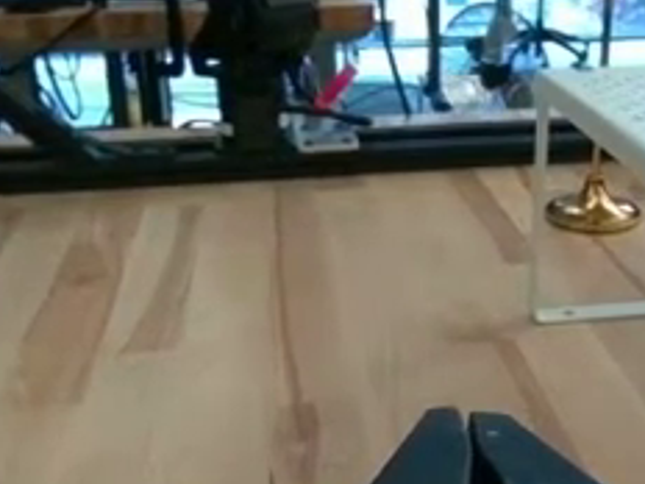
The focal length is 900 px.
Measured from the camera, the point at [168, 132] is 82.8 cm away.
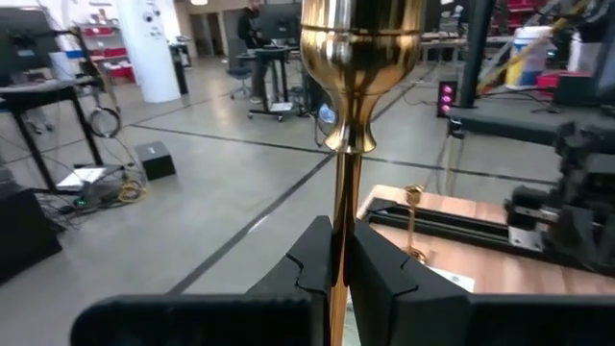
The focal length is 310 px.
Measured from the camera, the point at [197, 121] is 429.6 cm away.
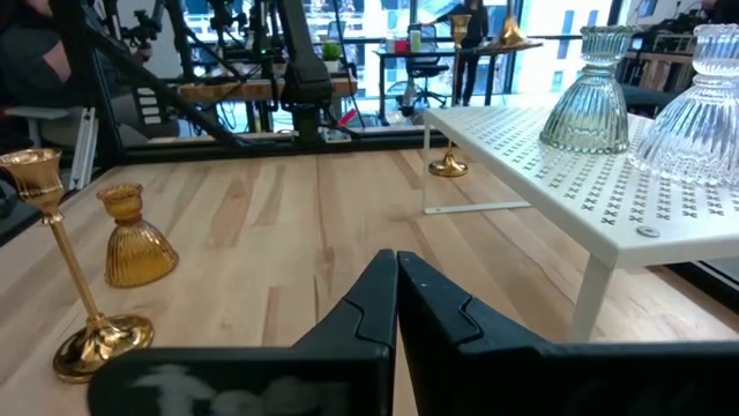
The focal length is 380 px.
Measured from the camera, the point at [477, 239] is 44.1 cm away.
